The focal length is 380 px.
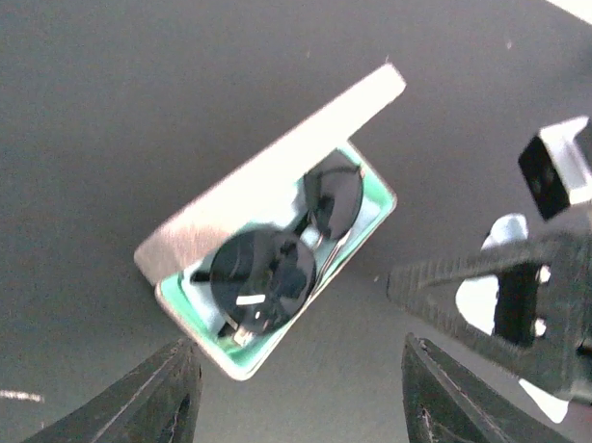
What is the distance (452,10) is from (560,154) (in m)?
0.34

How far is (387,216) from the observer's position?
28.0 centimetres

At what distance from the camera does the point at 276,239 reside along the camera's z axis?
0.21 meters

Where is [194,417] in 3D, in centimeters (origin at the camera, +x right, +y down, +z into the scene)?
(-2.4, 4.7, 9.0)

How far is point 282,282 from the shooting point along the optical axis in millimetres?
198

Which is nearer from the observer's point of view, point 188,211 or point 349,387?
point 188,211

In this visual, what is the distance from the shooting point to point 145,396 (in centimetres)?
6.4

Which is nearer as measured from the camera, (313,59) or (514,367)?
(514,367)

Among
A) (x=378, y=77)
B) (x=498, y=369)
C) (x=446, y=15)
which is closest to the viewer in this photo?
(x=378, y=77)

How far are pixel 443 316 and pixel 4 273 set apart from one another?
0.643 ft

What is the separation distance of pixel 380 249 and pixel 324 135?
123 millimetres

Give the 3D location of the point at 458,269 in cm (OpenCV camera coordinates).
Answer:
(7.1, 2.1, 16.4)

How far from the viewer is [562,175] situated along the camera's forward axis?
6.74 inches

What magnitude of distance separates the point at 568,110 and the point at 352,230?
1.362ft

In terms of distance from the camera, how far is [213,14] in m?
0.27

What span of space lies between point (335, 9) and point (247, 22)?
96mm

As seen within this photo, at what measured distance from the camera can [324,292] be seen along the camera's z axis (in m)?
0.24

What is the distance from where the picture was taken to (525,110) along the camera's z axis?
1.404 feet

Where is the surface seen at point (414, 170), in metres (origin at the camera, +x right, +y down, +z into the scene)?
(0.097, -0.041, 0.310)

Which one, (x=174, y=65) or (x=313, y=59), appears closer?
(x=174, y=65)

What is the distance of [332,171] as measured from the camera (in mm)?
243

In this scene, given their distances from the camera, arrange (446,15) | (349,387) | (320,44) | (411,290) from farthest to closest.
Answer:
(446,15) → (320,44) → (349,387) → (411,290)

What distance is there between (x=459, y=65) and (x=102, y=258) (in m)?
0.38
